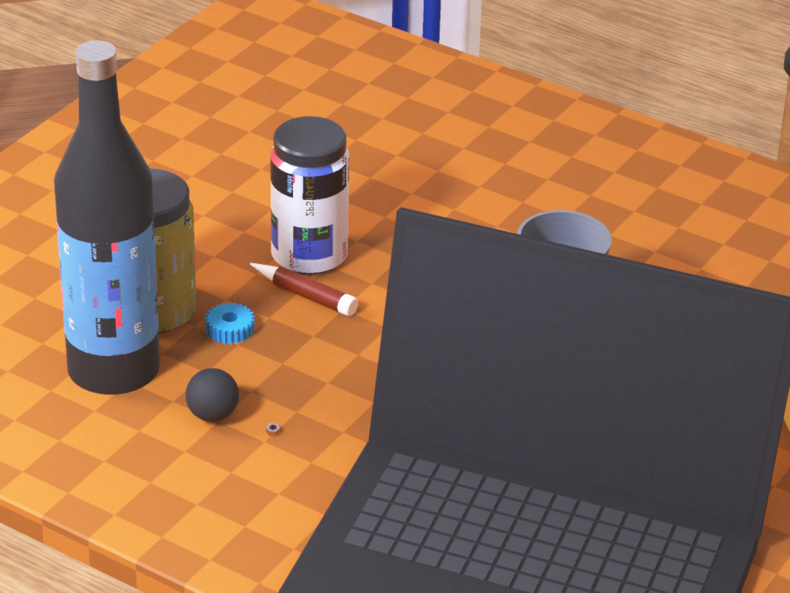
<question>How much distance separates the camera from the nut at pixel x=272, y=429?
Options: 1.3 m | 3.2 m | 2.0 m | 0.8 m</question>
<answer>2.0 m</answer>
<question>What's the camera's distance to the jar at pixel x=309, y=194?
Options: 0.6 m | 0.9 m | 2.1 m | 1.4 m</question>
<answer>2.1 m</answer>
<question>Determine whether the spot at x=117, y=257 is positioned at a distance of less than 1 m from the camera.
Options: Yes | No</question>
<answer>No</answer>
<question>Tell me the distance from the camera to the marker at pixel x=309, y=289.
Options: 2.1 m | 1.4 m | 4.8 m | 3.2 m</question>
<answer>2.1 m</answer>
